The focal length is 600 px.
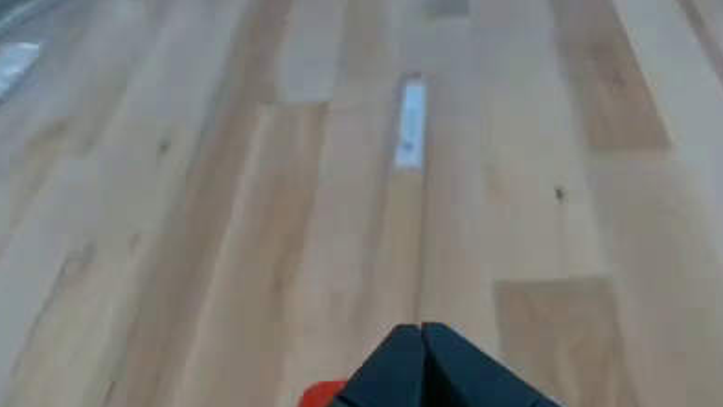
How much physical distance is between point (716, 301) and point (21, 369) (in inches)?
11.68

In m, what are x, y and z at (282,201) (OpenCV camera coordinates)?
(-0.041, -0.001, 0.313)

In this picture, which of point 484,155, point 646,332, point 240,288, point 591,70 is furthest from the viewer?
point 591,70

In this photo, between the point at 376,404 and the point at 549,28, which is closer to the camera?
the point at 376,404

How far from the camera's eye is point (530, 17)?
0.394 m

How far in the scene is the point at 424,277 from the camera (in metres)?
0.261

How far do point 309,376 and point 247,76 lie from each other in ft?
0.778

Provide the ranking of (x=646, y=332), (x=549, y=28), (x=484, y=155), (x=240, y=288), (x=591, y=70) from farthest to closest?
1. (x=549, y=28)
2. (x=591, y=70)
3. (x=484, y=155)
4. (x=240, y=288)
5. (x=646, y=332)

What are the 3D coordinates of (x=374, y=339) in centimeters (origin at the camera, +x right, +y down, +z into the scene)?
(0.5, 5.6, 24.2)

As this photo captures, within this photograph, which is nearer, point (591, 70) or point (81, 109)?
point (591, 70)

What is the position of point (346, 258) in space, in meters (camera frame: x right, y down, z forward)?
(-0.007, 0.026, 0.276)

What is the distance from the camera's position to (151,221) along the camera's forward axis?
1.050 feet

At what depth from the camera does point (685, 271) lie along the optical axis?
238 mm

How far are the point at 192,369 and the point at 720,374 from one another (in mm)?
204

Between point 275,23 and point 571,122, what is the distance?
0.240 meters

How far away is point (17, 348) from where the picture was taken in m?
0.274

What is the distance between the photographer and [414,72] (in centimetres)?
37.4

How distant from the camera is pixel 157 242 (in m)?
0.308

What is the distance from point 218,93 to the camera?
0.401 metres

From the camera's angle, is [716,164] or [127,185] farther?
[127,185]

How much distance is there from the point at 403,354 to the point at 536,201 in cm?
20.9

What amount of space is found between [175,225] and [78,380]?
9.2 centimetres

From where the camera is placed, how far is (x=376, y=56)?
1.299 ft
